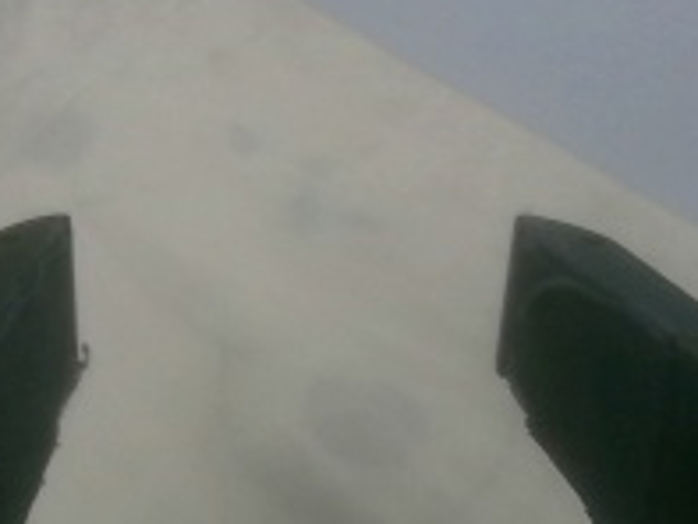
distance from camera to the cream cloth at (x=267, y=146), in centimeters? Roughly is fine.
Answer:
Approximately 21 centimeters.
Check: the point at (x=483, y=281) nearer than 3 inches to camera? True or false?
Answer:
False.
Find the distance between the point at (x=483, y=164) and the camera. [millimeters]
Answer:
Approximately 210 millimeters.
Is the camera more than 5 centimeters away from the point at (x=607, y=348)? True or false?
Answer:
True.
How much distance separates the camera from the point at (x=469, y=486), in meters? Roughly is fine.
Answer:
Approximately 0.15 meters.
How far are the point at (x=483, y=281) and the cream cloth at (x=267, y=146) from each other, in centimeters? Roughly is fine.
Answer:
Approximately 7 centimeters.
